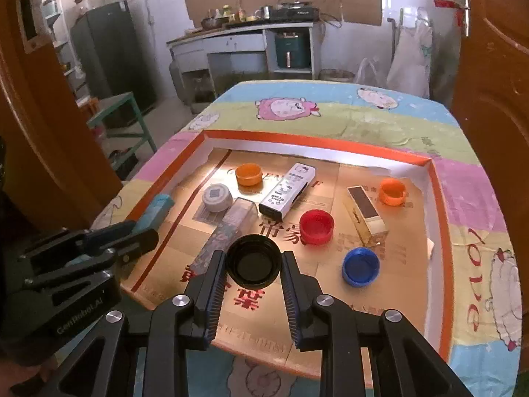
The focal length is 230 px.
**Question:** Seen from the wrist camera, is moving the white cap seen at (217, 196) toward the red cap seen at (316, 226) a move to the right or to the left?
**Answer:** right

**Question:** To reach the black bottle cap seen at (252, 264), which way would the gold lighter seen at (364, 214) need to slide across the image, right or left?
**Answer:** left

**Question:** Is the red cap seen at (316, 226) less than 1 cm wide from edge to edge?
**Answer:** no

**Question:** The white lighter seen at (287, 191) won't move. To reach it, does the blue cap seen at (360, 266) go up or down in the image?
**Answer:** up

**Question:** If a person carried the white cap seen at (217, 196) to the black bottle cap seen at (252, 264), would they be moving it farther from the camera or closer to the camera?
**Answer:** closer

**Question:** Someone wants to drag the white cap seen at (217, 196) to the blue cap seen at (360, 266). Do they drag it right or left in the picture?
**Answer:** right

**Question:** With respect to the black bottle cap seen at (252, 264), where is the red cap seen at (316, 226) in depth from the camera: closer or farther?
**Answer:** farther

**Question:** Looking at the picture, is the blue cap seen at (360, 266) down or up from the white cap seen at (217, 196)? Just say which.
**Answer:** down

